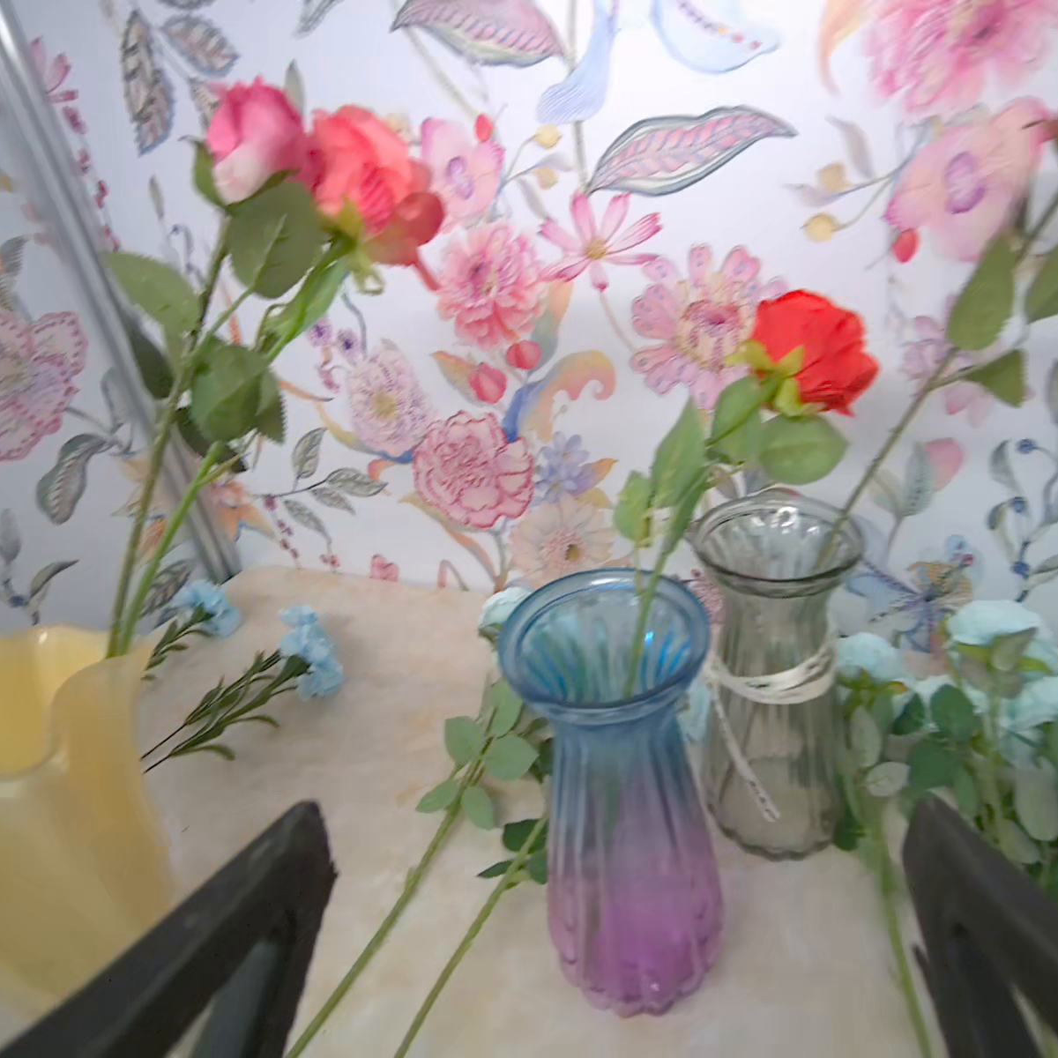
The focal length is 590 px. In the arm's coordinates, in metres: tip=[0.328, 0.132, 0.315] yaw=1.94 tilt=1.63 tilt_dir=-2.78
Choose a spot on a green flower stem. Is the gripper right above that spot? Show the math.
Green flower stem: pixel (519, 861)
Where the gripper would land: below the image
Error right in the image ≈ -0.096 m
Error up in the image ≈ 0.210 m
Image right, in the arm's axes = (cos(yaw), sin(yaw)) = (cos(1.94), sin(1.94)) = (-0.361, 0.933)
Image up, in the arm's axes = (-sin(yaw), cos(yaw)) = (-0.933, -0.361)
Move = error right × image right + error up × image up = -0.096 × (-0.361, 0.933) + 0.210 × (-0.933, -0.361) = (-0.161, -0.165) m
New position = tip + move = (0.328, 0.132) + (-0.161, -0.165) = (0.167, -0.033) m
Distance to move = √((-0.161)² + (-0.165)²) = 0.231 m
Lined up (within 0.02 m)? 0.231 ≥ 0.02, so no
